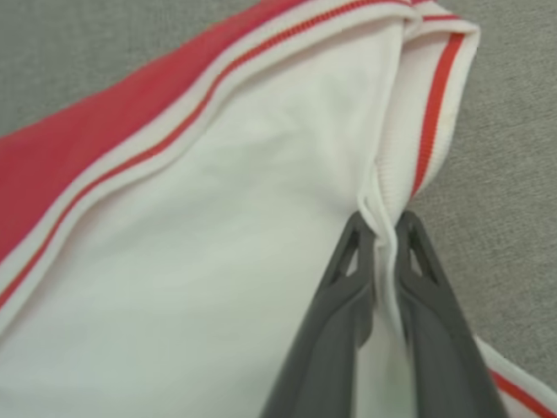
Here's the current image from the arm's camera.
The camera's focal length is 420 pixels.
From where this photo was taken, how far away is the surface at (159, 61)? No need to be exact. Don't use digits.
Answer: Eighteen centimetres
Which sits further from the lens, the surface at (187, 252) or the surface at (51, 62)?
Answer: The surface at (51, 62)
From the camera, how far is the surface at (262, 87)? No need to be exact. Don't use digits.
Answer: Fourteen centimetres
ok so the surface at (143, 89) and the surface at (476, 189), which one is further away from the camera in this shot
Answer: The surface at (143, 89)
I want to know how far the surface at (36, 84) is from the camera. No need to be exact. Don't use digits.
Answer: Nineteen centimetres
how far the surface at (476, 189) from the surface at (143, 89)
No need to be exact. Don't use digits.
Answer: Fourteen centimetres
